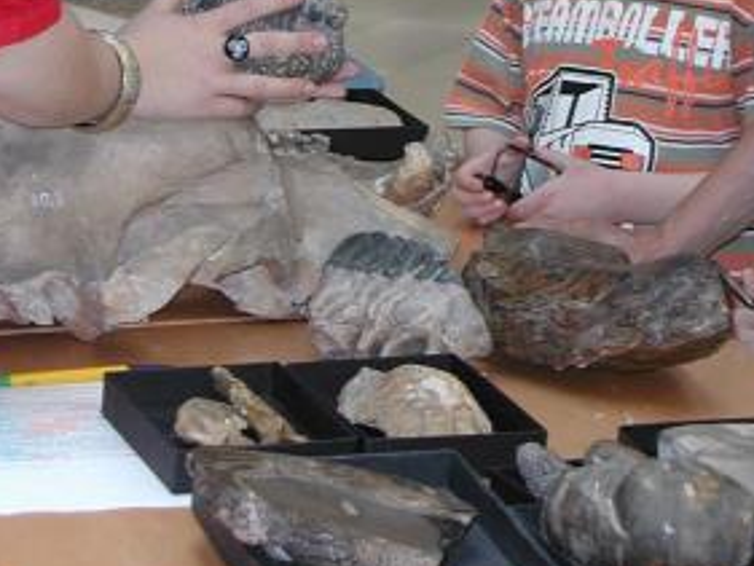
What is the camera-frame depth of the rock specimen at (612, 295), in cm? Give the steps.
Edge pixels: (466, 286), (734, 330)
True span across the line of sight ≈ 27.8 cm
Span in the image = sqrt((734 - 466)^2 + (330 - 286)^2) = 272 px
Focal length ≈ 2590 px
Depth = focal length * true span / span in the image = 2590 * 27.8 / 272 = 264.7 cm
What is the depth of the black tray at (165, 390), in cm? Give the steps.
Edge pixels: (104, 383), (360, 443)
True span across the line of sight ≈ 24.8 cm
Span in the image = sqrt((360 - 104)^2 + (443 - 383)^2) = 263 px
Depth = focal length * true span / span in the image = 2590 * 24.8 / 263 = 244.2 cm
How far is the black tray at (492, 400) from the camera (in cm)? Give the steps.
Edge pixels: (296, 390), (542, 426)
True span across the line of sight ≈ 23.3 cm
Span in the image = sqrt((542 - 296)^2 + (426 - 390)^2) = 249 px
Depth = focal length * true span / span in the image = 2590 * 23.3 / 249 = 242.4 cm
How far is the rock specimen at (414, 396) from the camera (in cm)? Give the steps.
Edge pixels: (337, 412), (482, 406)
True span across the line of sight ≈ 13.5 cm
Span in the image = sqrt((482 - 337)^2 + (412 - 406)^2) = 145 px
Depth = focal length * true span / span in the image = 2590 * 13.5 / 145 = 241.1 cm
